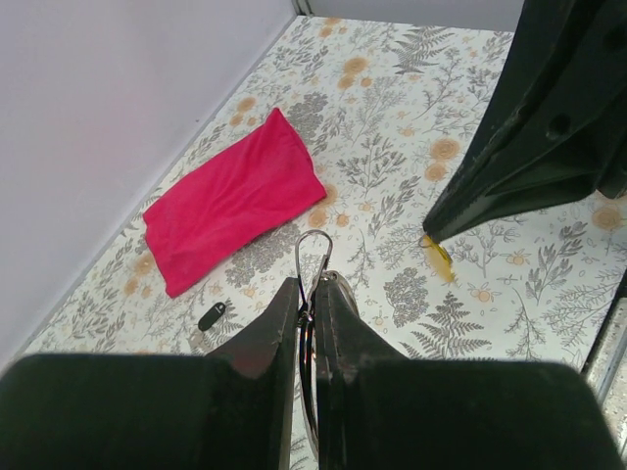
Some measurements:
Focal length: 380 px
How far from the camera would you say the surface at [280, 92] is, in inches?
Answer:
28.5
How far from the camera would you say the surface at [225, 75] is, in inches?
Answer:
30.9
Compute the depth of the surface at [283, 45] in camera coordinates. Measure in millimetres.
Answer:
798
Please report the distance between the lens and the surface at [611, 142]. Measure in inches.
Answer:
6.0
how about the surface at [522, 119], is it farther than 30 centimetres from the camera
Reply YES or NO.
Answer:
NO
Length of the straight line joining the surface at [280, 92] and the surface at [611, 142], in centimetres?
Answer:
65.0
